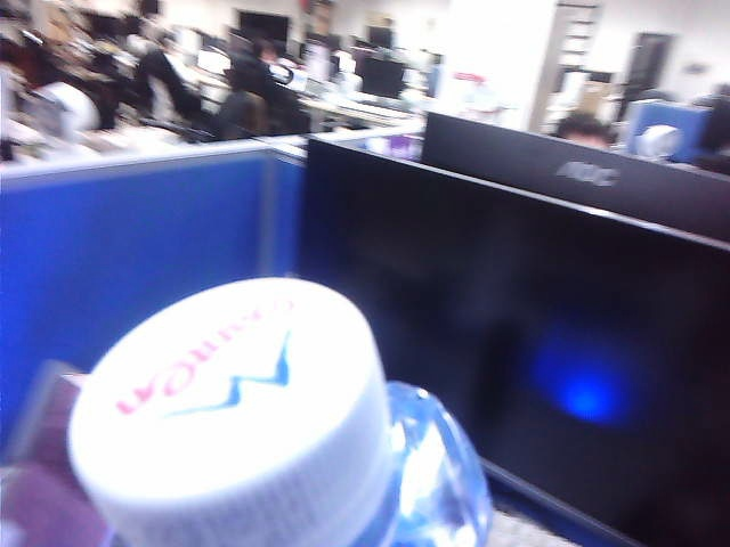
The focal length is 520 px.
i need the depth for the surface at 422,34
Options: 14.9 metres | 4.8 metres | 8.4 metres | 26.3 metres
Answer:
4.8 metres
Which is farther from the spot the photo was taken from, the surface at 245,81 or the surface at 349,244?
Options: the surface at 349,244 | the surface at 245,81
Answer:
the surface at 245,81
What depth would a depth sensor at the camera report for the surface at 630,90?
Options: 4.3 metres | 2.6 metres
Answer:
4.3 metres
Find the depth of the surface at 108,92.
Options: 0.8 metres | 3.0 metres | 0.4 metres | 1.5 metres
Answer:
3.0 metres
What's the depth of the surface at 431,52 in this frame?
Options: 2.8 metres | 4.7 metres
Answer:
4.7 metres
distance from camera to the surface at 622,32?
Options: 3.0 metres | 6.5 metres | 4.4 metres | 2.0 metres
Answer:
4.4 metres
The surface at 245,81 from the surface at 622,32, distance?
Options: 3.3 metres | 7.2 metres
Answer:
3.3 metres
